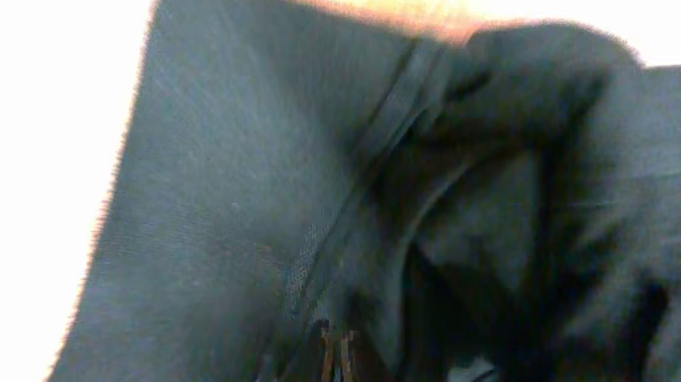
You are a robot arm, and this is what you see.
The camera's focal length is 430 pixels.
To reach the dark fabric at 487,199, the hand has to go right.
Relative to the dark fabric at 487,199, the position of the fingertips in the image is lower.
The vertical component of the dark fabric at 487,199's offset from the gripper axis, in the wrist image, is 1.2 cm up.
